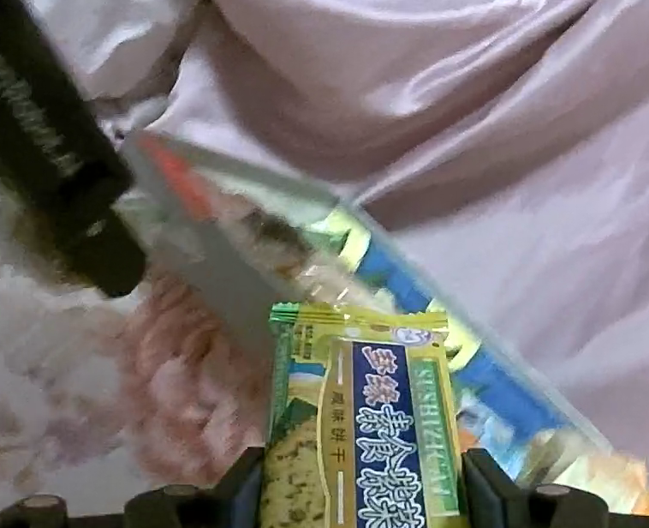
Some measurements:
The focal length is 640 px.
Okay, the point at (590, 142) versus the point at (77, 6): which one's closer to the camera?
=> the point at (77, 6)
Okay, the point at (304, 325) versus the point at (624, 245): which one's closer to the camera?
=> the point at (304, 325)
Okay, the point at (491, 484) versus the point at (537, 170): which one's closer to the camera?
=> the point at (491, 484)
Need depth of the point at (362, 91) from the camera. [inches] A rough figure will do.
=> about 20 inches
